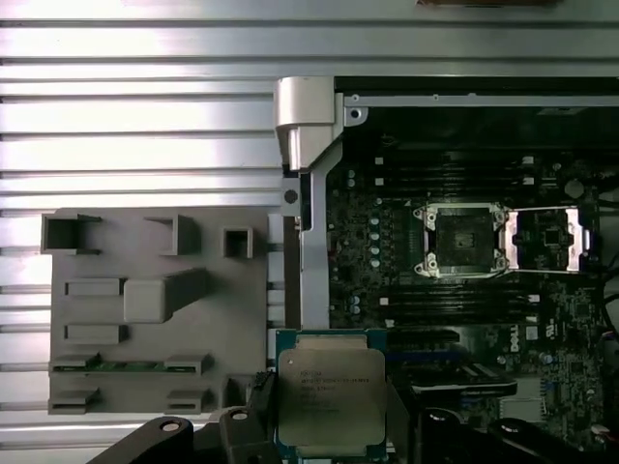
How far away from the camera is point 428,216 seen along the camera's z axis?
15.00 inches

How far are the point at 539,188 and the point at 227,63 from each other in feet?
1.14

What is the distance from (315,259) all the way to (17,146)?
1.195 feet

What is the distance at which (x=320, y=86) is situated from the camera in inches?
9.13

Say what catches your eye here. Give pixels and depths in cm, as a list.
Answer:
- cpu (331, 396): 15.0 cm
- open socket (463, 239): 38.2 cm

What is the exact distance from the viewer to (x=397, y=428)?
12.9cm

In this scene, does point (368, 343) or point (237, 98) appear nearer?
point (368, 343)

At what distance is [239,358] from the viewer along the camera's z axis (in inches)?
15.36

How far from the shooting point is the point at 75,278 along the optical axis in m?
0.38

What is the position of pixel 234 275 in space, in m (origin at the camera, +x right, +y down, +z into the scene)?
(-0.074, 0.041, 0.393)

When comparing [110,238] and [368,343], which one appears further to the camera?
[110,238]

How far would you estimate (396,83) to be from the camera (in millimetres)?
233

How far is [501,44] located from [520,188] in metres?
0.16

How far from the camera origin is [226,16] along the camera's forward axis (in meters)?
0.41

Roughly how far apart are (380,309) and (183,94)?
0.989ft

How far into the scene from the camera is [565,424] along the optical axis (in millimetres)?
385

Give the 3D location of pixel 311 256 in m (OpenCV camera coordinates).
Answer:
(0.003, 0.013, 0.237)

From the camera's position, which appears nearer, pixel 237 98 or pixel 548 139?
pixel 548 139
